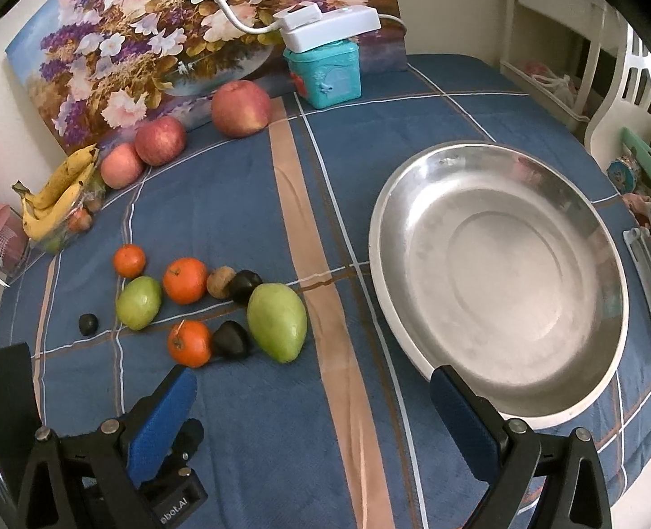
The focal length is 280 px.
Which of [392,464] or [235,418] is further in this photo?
[235,418]

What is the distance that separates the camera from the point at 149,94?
0.30 m

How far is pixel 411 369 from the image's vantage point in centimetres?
16.9

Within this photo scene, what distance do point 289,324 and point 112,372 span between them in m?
0.20

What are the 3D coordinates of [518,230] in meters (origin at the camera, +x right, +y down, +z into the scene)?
(0.171, -0.034, 0.203)

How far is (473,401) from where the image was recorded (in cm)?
7.3

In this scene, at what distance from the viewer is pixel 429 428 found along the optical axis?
5.82 inches

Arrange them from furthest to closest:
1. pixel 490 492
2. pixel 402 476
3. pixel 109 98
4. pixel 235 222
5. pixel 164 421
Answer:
pixel 109 98
pixel 235 222
pixel 402 476
pixel 164 421
pixel 490 492

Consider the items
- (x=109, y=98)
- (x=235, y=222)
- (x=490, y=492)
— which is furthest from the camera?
(x=109, y=98)

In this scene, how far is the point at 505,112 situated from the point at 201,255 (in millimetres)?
425

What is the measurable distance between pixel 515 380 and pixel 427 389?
0.224 feet

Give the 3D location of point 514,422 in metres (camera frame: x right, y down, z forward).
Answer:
(0.059, 0.046, 0.060)

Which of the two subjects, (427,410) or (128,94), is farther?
(128,94)

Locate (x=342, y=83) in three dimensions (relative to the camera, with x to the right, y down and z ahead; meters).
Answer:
(0.025, -0.232, 0.300)

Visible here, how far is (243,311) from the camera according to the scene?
208 millimetres

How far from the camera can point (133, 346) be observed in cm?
20.8

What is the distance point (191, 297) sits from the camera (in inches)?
8.09

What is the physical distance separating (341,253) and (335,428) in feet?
0.42

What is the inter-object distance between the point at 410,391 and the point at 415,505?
0.08m

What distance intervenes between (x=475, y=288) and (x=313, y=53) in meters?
0.30

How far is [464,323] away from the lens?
176 millimetres

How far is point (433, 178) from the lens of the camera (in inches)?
8.62

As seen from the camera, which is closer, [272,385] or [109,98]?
[272,385]
